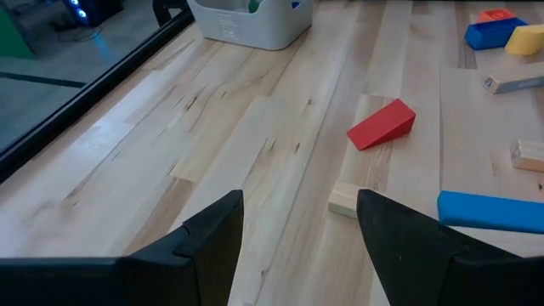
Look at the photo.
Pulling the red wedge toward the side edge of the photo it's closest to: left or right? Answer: Right
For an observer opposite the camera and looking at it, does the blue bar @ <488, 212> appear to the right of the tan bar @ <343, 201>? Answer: No
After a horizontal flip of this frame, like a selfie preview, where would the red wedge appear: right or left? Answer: Left
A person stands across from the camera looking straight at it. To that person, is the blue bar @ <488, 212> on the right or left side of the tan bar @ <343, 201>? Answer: Left
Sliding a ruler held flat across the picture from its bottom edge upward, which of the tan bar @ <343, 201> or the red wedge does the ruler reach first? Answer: The tan bar
